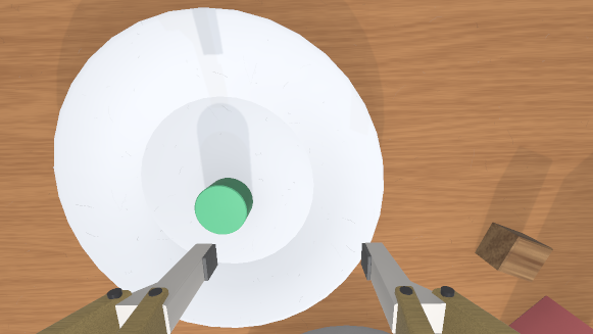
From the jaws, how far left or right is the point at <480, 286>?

15.6 cm right.

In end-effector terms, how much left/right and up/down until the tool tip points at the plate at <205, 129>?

6.1 cm left, 6.4 cm up.

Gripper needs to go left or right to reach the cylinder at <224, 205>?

Left.

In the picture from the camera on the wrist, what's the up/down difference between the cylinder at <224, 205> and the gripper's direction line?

1.6 cm up.

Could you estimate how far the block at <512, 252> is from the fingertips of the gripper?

15.9 cm.

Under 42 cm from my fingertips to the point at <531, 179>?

Yes.

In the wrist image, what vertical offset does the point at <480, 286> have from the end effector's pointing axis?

6.6 cm down.

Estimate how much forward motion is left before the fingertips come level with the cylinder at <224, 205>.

3.5 cm.

